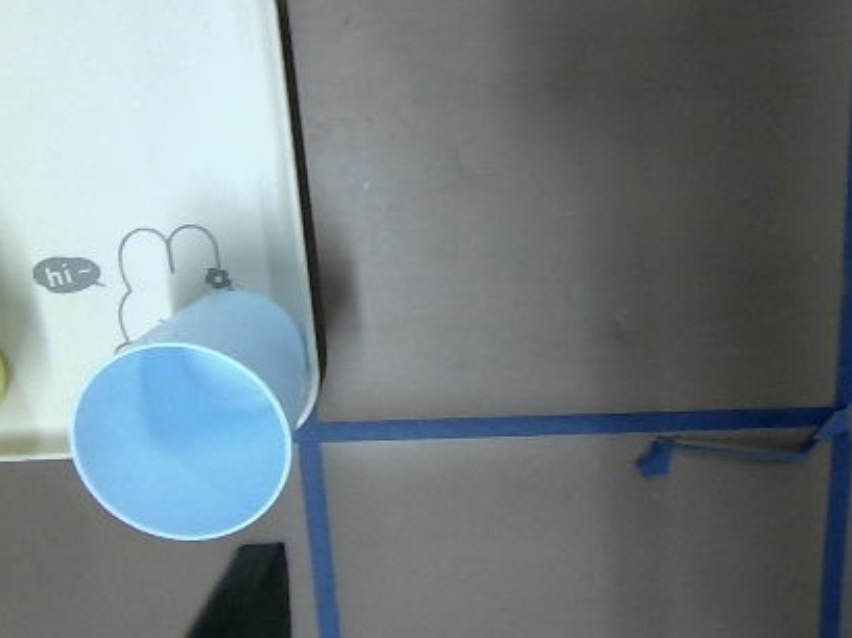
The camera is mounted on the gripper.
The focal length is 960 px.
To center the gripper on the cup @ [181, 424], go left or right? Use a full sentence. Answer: With the gripper as reference, the cup @ [181, 424] sits to the left.
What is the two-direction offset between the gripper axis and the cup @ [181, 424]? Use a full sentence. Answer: Aligning the claw with the cup @ [181, 424] in the gripper's frame takes 5.9 inches left and 2.1 inches down.
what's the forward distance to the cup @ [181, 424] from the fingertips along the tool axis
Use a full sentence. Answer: Along the tool axis, the cup @ [181, 424] sits beyond the tool tip by 8.8 inches.
